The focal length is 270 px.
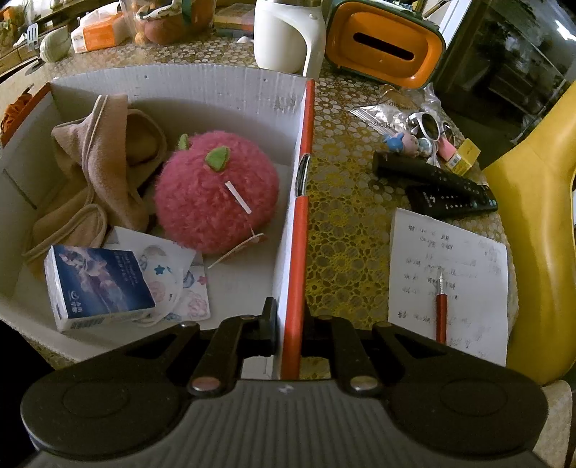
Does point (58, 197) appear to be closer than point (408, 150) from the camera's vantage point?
Yes

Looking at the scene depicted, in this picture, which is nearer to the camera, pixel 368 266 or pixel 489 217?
pixel 368 266

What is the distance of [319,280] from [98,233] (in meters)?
0.20

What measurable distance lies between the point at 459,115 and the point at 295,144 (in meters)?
1.92

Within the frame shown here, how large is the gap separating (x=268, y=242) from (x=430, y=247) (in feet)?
0.57

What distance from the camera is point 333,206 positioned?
0.27 m

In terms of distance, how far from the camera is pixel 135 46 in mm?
379

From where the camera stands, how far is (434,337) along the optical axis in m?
0.22

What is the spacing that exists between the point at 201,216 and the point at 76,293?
3.65 inches

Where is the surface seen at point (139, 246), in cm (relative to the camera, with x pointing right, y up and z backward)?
(-11.0, -0.2, -18.0)

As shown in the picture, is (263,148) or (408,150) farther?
(408,150)

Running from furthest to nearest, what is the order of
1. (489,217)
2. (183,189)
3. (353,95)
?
(353,95) → (489,217) → (183,189)

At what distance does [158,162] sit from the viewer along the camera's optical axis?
0.22 m

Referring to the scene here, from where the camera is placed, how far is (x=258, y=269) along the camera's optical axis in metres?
0.20

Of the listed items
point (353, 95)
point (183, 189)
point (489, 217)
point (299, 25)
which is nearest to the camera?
point (183, 189)

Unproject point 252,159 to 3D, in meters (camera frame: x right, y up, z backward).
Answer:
(-0.022, 0.055, -0.171)

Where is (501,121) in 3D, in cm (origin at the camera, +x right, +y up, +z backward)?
(180.9, 102.4, -154.7)

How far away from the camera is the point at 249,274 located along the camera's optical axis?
0.20 meters

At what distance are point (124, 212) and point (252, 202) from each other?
10.9 centimetres

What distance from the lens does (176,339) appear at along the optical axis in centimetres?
7.6

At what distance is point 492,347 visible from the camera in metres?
0.22

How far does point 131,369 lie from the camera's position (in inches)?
2.16

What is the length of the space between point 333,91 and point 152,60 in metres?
0.32
